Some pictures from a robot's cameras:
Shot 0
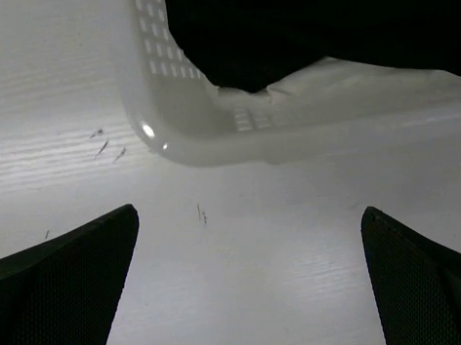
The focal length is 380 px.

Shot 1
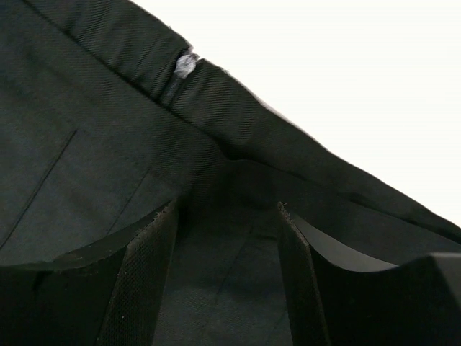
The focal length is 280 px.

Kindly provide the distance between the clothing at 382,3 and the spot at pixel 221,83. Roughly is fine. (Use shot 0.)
105 millimeters

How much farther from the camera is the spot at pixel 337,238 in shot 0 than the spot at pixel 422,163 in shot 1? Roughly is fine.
145 millimeters

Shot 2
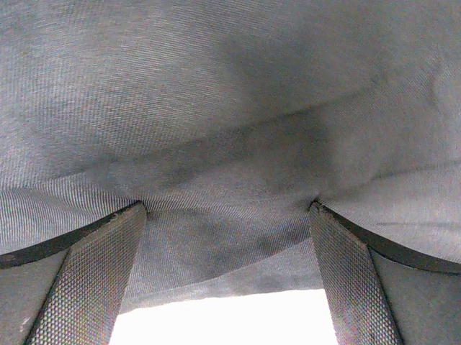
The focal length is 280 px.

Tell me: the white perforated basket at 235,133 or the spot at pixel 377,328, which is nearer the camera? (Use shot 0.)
The white perforated basket at 235,133

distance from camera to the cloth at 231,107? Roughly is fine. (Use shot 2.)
107 millimeters

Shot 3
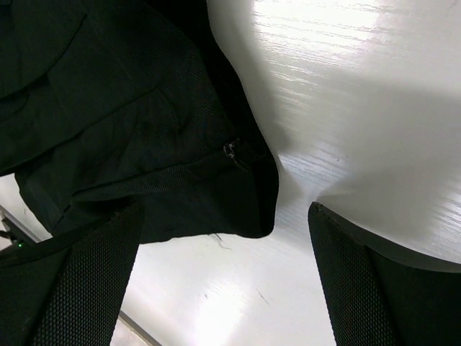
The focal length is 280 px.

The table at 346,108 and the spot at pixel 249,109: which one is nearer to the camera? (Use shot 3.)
The table at 346,108

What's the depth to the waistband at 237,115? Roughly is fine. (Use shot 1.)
143 millimeters

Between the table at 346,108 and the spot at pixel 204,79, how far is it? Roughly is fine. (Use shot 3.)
62 millimeters

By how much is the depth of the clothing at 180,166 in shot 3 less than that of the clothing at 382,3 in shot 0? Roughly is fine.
45 millimeters

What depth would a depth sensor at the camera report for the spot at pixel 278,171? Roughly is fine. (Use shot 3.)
154 millimeters

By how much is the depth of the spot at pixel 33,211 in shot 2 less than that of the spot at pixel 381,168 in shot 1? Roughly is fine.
26 millimeters

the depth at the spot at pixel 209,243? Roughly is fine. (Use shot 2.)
158 millimeters

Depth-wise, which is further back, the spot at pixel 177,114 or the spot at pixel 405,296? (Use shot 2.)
The spot at pixel 177,114

